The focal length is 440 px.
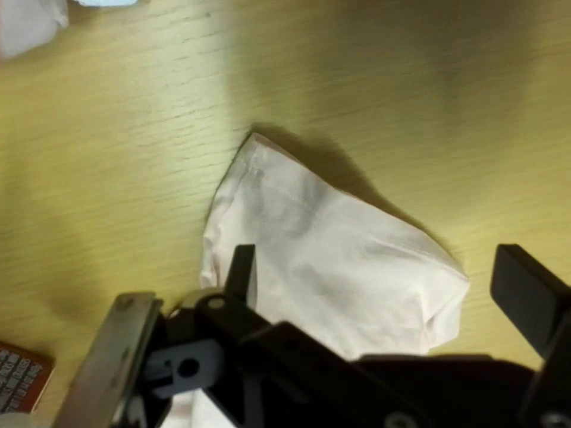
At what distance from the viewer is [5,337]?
0.300m

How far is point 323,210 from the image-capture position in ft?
0.839

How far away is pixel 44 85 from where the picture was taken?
23.2cm

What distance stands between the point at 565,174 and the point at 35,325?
1.176 ft

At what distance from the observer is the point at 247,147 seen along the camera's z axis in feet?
0.804

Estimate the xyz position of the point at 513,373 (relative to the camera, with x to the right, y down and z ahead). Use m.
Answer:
(0.045, 0.031, 0.085)

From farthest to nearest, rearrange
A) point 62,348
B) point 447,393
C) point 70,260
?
point 62,348, point 70,260, point 447,393

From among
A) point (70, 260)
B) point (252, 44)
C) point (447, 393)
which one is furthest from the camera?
point (70, 260)

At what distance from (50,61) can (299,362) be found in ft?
0.712

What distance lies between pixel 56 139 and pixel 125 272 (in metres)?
0.091

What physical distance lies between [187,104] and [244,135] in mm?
35

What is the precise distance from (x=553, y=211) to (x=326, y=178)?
0.505 feet

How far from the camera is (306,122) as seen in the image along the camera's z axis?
0.247 metres

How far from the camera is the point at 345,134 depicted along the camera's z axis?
0.251 metres

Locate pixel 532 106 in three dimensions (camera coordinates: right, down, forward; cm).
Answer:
(14.4, -6.3, 25.0)

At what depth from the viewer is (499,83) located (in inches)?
9.57

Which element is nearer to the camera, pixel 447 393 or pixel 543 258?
pixel 447 393

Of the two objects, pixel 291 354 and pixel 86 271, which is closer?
pixel 291 354

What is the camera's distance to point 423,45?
0.761 feet

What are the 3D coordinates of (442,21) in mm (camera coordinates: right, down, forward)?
(82, -101, 227)

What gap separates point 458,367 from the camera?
0.087 metres

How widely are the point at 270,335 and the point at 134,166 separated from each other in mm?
190

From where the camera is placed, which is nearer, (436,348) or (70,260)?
(70,260)
